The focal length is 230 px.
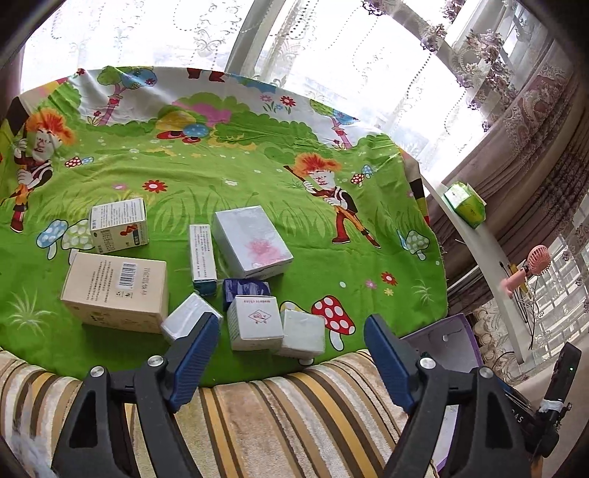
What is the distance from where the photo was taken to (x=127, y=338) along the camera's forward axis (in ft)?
0.533

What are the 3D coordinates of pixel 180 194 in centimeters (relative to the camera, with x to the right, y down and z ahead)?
(-16.2, -8.8, 29.9)

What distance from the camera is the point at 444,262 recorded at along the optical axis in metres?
1.135

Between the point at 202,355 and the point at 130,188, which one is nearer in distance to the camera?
the point at 202,355

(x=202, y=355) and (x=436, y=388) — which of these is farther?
(x=202, y=355)

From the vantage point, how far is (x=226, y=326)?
0.709ft

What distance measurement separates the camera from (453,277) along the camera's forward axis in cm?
112.1

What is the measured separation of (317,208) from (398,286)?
0.663 feet

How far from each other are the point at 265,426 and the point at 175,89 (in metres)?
0.623

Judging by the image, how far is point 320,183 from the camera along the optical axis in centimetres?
46.6

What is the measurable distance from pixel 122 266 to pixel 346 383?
21.9 cm

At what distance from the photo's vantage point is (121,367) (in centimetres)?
14.3

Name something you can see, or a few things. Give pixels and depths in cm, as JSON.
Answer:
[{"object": "red diamond logo", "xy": [261, 316], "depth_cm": 19.3}, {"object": "striped velvet cushion", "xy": [258, 423], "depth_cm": 12.3}, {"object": "plain pale box", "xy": [304, 331], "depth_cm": 20.9}, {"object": "green cartoon-printed cloth", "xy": [228, 177], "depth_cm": 36.6}, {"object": "pink stain", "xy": [267, 252], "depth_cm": 25.0}, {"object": "large beige barcode box", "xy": [116, 291], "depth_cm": 14.1}]

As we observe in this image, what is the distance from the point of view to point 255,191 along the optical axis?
36.4 cm

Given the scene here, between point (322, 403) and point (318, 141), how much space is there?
1.815 ft

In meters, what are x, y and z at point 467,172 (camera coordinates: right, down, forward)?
(0.757, -0.351, 0.704)

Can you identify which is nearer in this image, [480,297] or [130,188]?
[130,188]

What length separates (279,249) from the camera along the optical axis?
0.855ft
